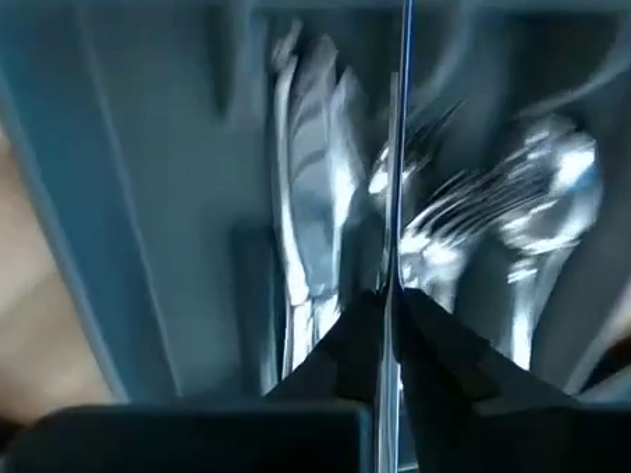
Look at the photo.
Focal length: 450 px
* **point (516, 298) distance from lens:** 22.6 cm
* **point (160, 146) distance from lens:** 17.2 cm
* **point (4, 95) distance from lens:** 14.9 cm
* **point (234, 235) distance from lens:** 20.0 cm
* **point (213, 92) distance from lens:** 16.1 cm
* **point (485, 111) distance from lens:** 18.1 cm
